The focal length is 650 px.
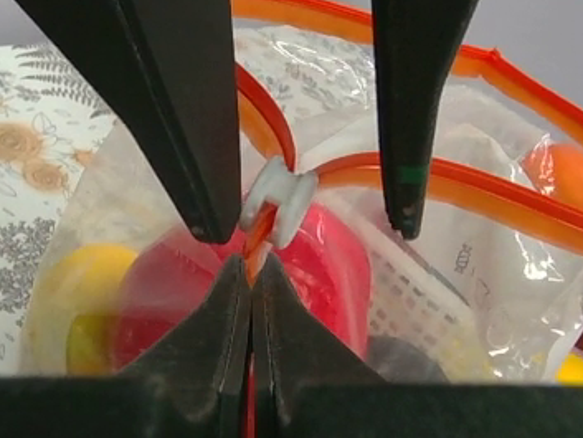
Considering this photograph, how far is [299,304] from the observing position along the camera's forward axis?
110 millimetres

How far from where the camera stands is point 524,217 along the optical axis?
155mm

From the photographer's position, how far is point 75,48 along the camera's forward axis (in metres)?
0.095

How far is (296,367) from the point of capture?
0.275 ft

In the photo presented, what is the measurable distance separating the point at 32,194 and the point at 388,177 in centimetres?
37.1

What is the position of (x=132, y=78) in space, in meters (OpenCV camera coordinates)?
(-0.024, -0.021, 0.097)

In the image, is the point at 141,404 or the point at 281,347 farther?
the point at 281,347

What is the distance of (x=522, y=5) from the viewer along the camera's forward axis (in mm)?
689

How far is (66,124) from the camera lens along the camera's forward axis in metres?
0.488

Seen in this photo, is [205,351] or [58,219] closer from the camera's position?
[205,351]

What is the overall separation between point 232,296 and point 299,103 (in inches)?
21.56

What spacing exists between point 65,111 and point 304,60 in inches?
12.10

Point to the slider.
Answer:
[279,202]

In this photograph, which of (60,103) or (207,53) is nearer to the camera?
(207,53)

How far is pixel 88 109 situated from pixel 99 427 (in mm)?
511

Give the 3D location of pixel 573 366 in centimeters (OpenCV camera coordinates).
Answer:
(15.2, 7.9, 36.2)

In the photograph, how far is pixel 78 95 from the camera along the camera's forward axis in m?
0.519

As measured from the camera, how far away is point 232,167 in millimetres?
124
